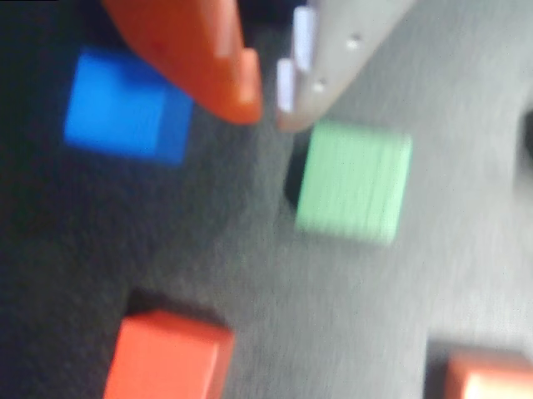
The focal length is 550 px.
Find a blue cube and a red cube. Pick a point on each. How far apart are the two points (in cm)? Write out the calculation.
Blue cube: at (126, 103), depth ≈ 17.3 cm
Red cube: at (167, 360), depth ≈ 16.6 cm
Offset in the image plane ≈ 8.2 cm
Depth offset = 17.3 - 16.6 = 0.7 cm
Straight-line distance = √(offset in the image plane² + depth offset²) = √(8.2² + 0.7²) = 8.2 cm
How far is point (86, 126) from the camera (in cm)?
17.4
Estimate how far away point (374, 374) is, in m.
0.188
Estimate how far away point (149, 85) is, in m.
0.172
